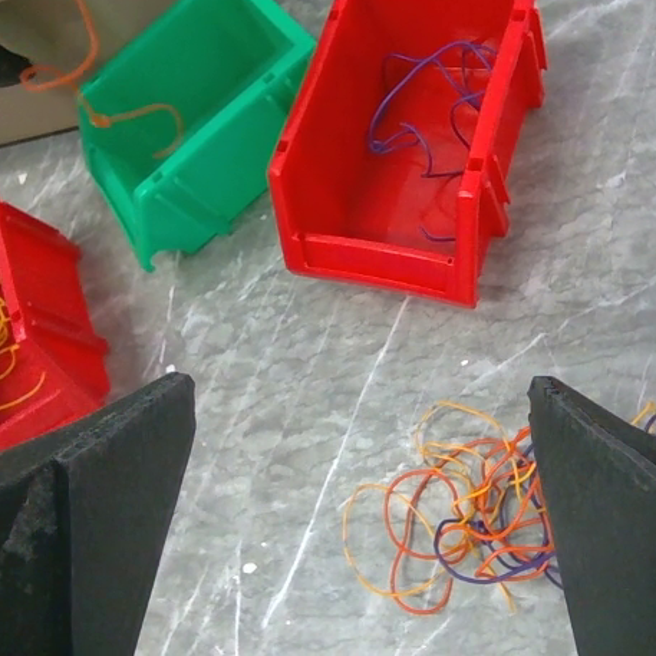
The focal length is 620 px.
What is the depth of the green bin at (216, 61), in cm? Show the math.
Real size ≈ 13.3 cm
Edge pixels: (129, 45), (263, 191)
Size in the image = √((263 - 129)² + (191 - 45)²) = 198 px
Distance = focal length × real size / size in the image = 620 × 13.3 / 198 = 41.6 cm
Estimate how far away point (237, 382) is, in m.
0.401
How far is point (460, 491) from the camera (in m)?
0.333
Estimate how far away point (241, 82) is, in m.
0.478
